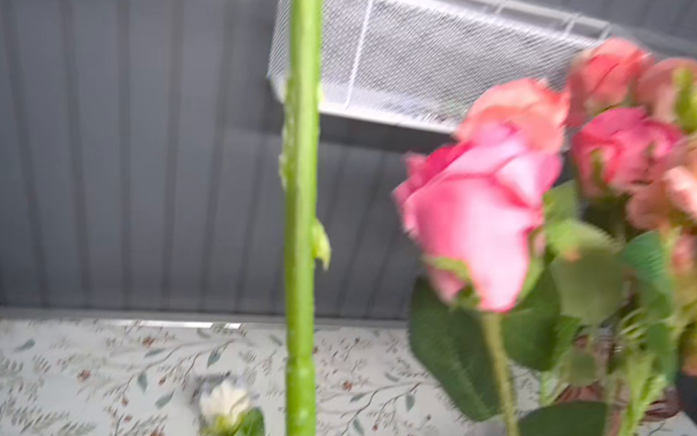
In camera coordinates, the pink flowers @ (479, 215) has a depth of 15.8 centimetres.
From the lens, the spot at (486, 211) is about 15.8 centimetres away.
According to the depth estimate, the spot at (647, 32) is 66.2 centimetres from the camera.
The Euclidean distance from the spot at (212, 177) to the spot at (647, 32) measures 58.3 centimetres.
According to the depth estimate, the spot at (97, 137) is 54.3 centimetres from the camera.
